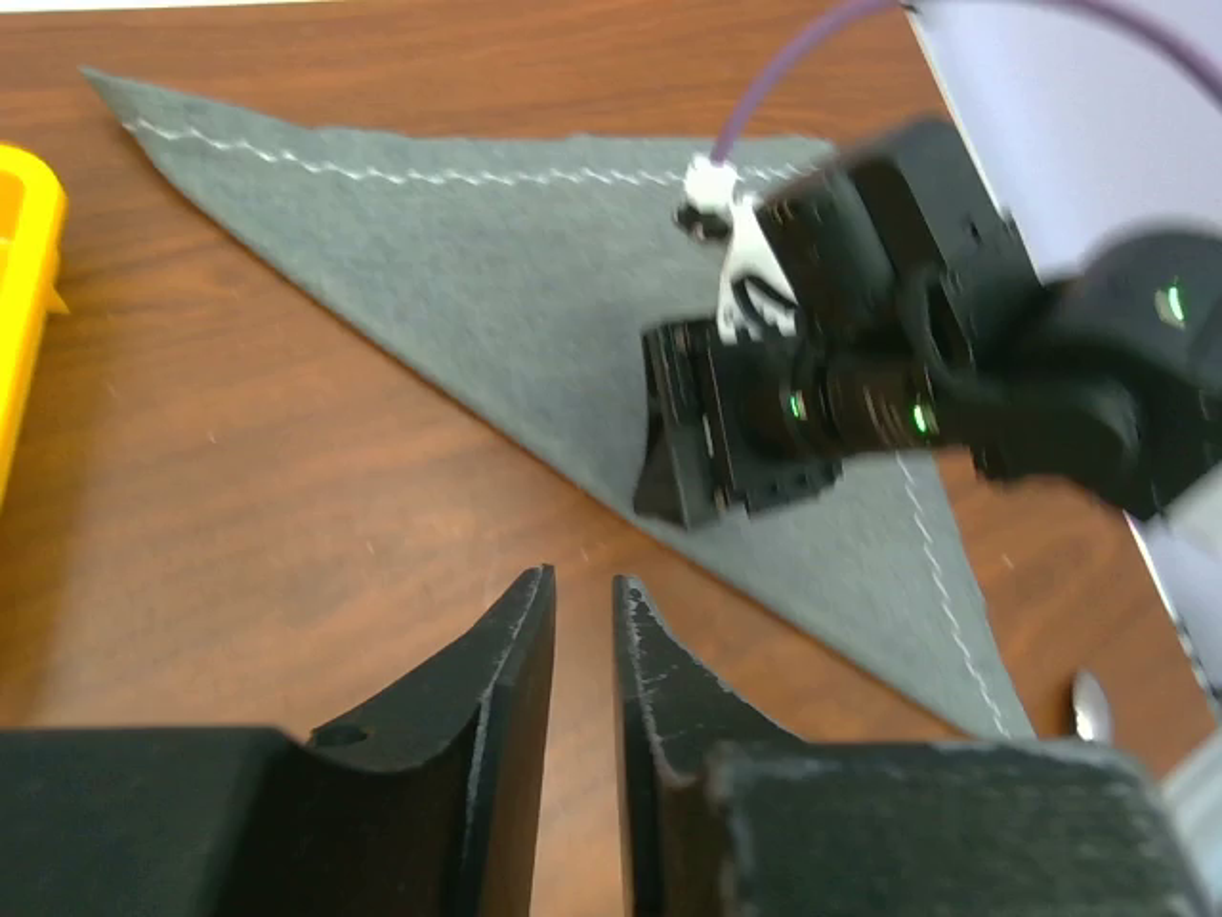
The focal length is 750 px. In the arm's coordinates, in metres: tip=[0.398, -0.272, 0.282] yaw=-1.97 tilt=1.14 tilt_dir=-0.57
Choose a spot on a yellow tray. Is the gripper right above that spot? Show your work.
Yellow tray: at (31, 191)
Going straight down, the gripper lands at: (424, 636)
Gap right in the image: about -0.181 m
Gap up in the image: about 0.173 m
Image right, in the arm's axes = (cos(yaw), sin(yaw)) = (cos(-1.97), sin(-1.97)) = (-0.389, -0.921)
Image up, in the arm's axes = (-sin(yaw), cos(yaw)) = (0.921, -0.389)
Move = gap right * image right + gap up * image up = -0.181 * (-0.389, -0.921) + 0.173 * (0.921, -0.389) = (0.230, 0.099) m
Goal = tip + move = (0.398, -0.272) + (0.230, 0.099) = (0.628, -0.173) m
Length of the move = sqrt(0.230^2 + 0.099^2) = 0.250 m
Lined up (within 0.02 m)? 0.250 >= 0.02, so no
